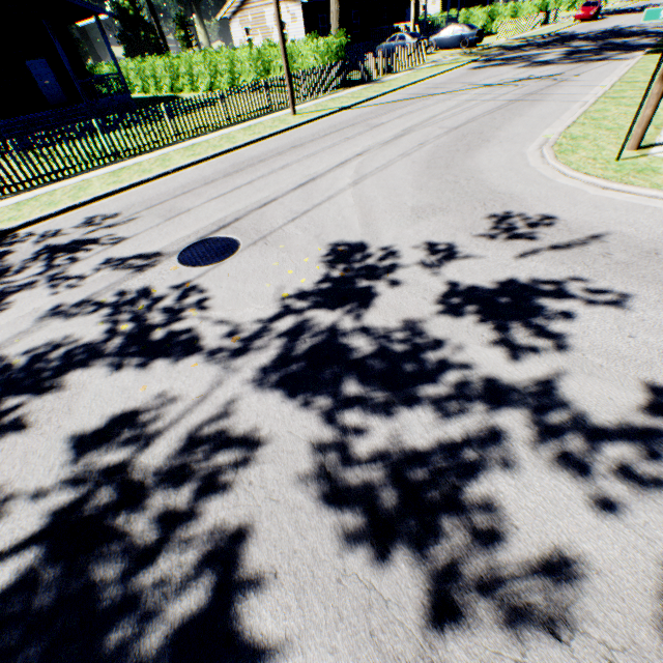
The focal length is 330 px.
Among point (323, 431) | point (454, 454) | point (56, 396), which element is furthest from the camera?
point (56, 396)

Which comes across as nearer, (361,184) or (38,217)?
(361,184)

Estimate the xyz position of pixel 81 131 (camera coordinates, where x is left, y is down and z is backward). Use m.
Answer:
(8.17, -6.55, -10.83)

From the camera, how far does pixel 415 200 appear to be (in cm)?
664

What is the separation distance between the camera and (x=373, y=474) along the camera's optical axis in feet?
8.97

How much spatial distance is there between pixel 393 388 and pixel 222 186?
25.1 feet

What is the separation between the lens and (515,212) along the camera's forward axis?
5797 mm

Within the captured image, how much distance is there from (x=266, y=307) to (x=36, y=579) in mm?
3298

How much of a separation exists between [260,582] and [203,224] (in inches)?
257

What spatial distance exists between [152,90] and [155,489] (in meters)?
37.0

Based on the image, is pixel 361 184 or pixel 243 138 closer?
pixel 361 184

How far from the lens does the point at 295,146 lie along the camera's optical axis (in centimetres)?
1082

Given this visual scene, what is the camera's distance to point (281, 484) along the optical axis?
9.06 feet

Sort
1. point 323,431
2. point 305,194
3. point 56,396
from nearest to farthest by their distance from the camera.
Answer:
point 323,431, point 56,396, point 305,194

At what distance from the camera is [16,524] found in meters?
2.76

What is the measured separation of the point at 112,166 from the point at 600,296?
1381 centimetres

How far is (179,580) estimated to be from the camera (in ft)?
7.68

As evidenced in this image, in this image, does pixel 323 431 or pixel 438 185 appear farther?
pixel 438 185

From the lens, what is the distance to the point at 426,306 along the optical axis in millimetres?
4227

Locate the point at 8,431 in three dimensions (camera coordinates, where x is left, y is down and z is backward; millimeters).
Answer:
(3390, 1050, -3482)

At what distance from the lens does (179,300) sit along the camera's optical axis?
493 centimetres

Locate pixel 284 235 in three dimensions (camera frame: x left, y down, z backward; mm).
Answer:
(874, -1776, -6145)

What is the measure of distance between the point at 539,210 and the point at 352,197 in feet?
11.5
